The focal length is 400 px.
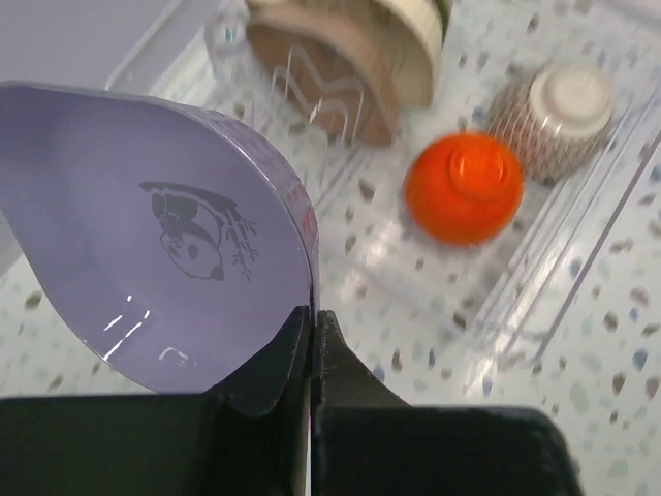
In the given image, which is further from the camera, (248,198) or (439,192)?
(439,192)

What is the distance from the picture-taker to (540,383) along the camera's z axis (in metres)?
0.383

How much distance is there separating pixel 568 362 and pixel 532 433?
420mm

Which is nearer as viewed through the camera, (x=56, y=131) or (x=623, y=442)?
(x=56, y=131)

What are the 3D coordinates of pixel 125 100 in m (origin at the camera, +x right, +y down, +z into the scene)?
(-0.073, -0.052, 0.138)

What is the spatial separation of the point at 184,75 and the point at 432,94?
28.6cm

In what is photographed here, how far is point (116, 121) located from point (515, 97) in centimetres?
35.0

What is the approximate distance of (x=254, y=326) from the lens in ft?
0.592

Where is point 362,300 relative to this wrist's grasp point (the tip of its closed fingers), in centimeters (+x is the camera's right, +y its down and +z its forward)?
(3.3, 2.4, 25.6)

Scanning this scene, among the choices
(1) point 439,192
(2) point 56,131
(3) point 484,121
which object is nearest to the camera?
(2) point 56,131

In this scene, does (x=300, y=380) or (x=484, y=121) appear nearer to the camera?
(x=300, y=380)

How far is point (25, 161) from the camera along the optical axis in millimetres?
151

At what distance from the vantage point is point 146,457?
1.20 inches

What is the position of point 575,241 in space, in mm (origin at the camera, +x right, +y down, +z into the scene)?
(243, -10, 407)

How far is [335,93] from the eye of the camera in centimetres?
38.5

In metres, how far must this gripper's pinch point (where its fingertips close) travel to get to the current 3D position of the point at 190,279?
0.069

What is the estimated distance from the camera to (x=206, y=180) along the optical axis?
153 millimetres

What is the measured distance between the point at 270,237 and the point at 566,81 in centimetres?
33.1

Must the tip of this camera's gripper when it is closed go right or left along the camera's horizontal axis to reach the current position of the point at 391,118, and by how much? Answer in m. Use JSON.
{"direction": "right", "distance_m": 0.053}

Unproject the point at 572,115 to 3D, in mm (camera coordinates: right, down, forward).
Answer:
(204, -118, 346)

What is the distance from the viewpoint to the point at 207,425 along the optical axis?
0.111 feet

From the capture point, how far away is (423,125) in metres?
0.436

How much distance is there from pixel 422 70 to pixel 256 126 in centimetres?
19.0

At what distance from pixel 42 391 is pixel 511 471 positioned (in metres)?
0.495

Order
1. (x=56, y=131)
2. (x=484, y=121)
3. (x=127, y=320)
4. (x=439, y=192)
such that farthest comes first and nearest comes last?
1. (x=484, y=121)
2. (x=439, y=192)
3. (x=127, y=320)
4. (x=56, y=131)

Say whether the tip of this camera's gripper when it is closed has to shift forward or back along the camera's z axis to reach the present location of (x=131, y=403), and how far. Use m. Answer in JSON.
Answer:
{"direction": "back", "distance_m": 0.115}

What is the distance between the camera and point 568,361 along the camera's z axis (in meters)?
0.386
